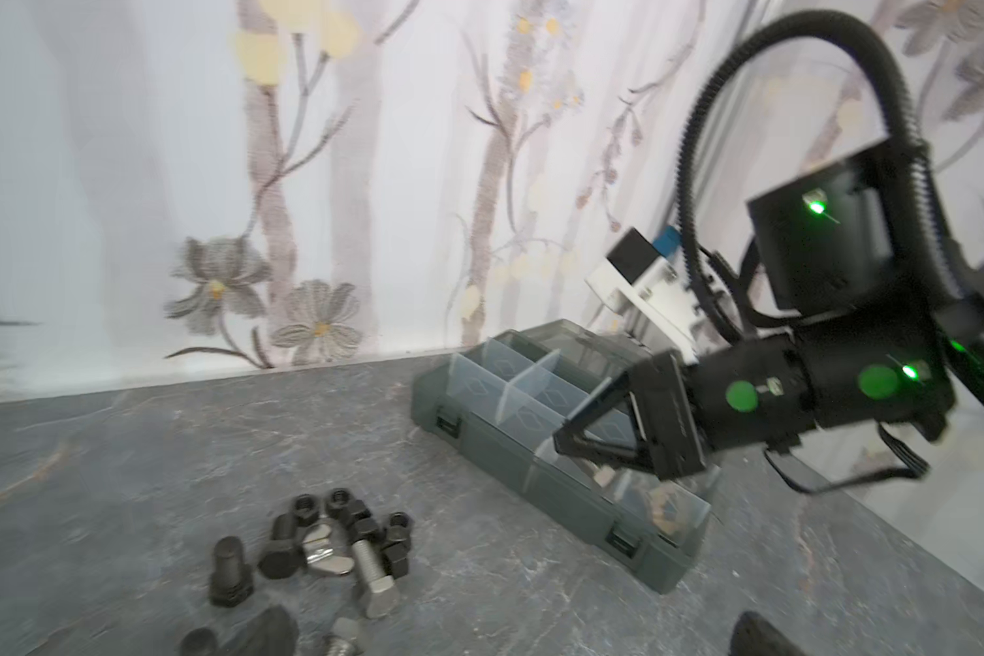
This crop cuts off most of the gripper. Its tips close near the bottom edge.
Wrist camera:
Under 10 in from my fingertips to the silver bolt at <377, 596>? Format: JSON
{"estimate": true}
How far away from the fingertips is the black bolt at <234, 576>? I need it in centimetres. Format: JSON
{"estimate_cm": 24.9}
